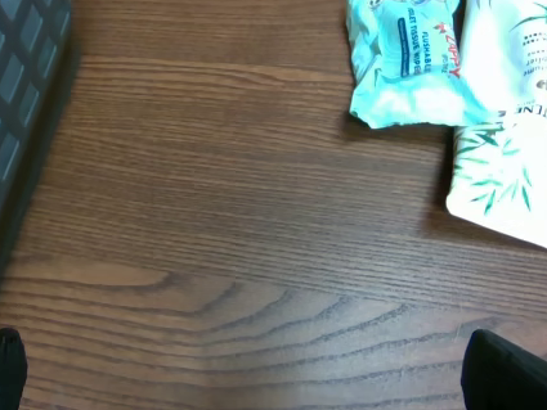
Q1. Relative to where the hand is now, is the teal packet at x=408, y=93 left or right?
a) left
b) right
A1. b

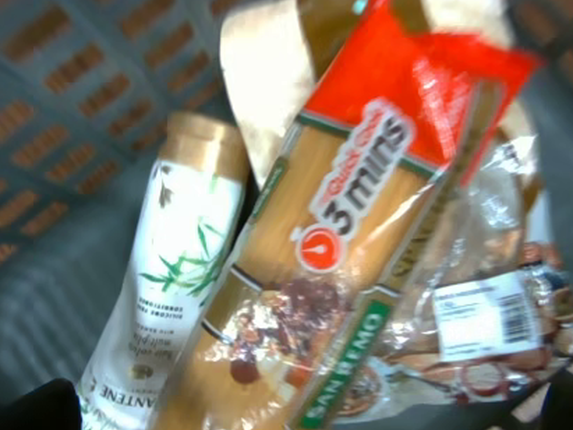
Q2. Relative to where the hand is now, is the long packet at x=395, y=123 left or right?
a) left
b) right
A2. b

